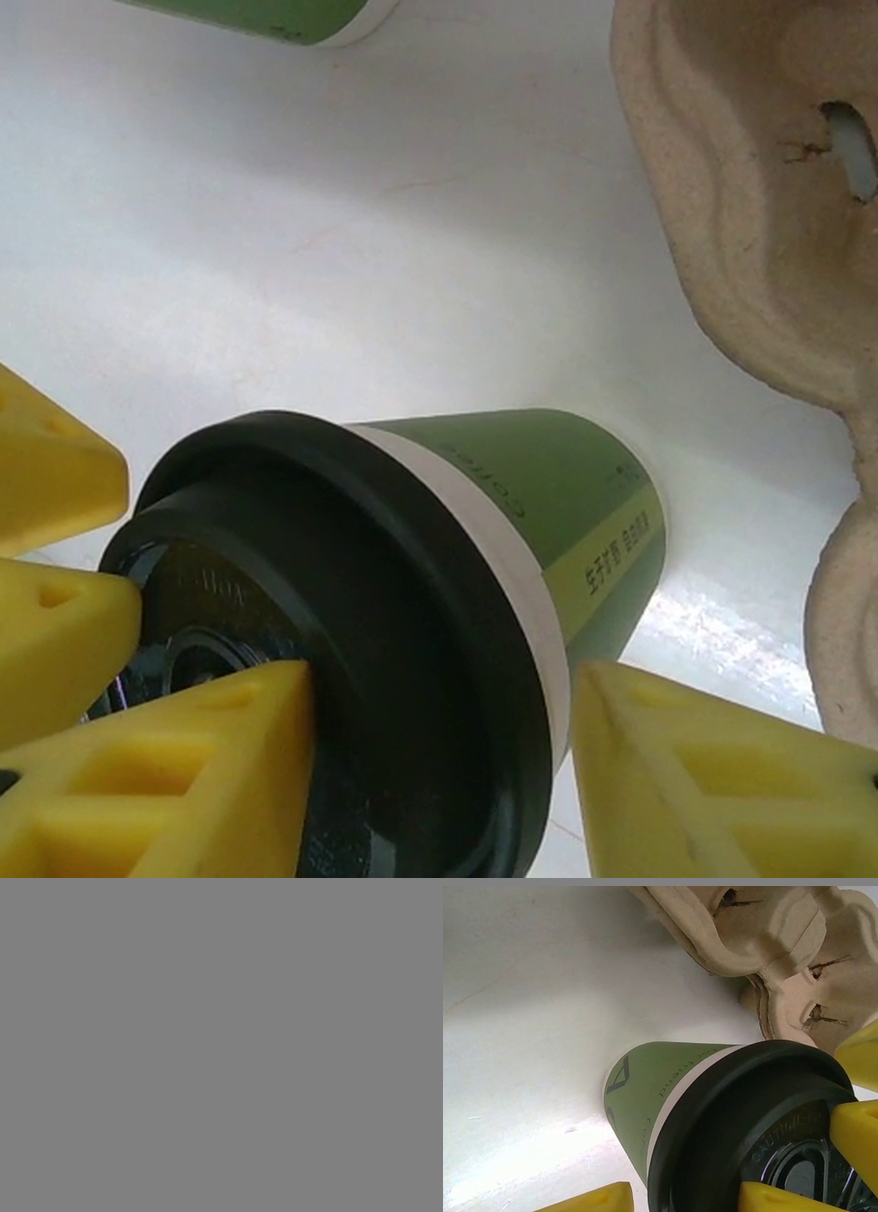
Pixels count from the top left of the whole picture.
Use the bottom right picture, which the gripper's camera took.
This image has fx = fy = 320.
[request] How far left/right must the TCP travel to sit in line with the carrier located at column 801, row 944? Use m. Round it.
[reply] 0.06 metres to the right
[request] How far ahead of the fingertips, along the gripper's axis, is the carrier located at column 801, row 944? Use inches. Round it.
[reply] around 5 inches
